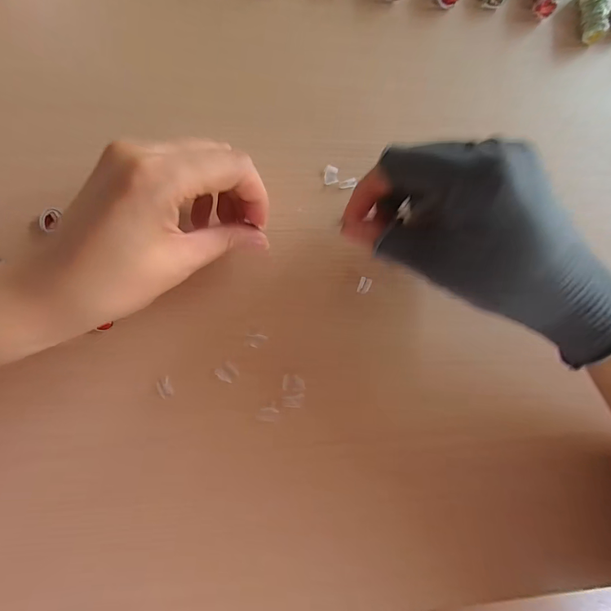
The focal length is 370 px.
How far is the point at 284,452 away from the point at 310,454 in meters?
0.018

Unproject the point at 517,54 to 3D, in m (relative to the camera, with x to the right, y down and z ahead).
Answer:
(0.154, -0.183, 0.279)

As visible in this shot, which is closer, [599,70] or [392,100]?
[392,100]

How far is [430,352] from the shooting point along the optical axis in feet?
0.810

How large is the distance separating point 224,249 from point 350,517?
0.667 feet

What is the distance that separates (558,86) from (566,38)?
42mm

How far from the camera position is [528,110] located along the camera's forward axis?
27.3 centimetres

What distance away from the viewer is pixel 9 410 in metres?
0.184

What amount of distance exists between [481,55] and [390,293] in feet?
0.616

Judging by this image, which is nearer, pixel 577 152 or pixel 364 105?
pixel 364 105

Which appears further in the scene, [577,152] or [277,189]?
[577,152]

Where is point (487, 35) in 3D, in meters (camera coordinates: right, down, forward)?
(0.131, -0.196, 0.276)

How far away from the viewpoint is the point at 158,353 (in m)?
0.213

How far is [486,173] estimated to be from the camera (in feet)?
0.537

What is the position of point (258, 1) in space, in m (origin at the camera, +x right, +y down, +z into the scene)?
(-0.033, -0.207, 0.248)

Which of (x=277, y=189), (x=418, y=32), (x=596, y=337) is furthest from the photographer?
(x=418, y=32)

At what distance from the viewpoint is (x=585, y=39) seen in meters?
0.285

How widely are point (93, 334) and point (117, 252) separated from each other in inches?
2.95

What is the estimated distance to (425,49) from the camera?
26.5cm

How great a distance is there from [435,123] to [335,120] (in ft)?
0.226

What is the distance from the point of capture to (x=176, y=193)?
0.151 m

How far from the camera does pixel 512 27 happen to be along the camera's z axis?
0.921 feet

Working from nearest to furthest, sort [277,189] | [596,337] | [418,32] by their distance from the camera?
[596,337] → [277,189] → [418,32]
